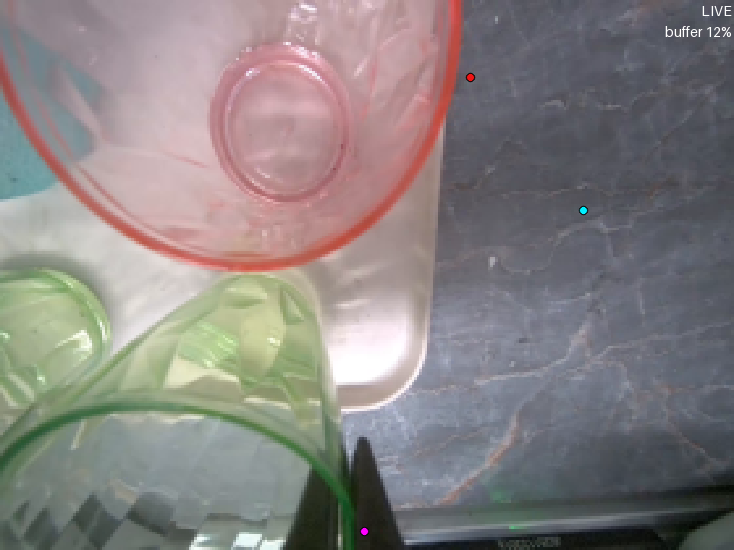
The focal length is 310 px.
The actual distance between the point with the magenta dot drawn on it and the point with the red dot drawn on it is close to 17.2 cm.
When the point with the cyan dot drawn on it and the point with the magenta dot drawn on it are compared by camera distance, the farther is the point with the cyan dot drawn on it.
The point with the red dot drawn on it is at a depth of 15.2 cm.
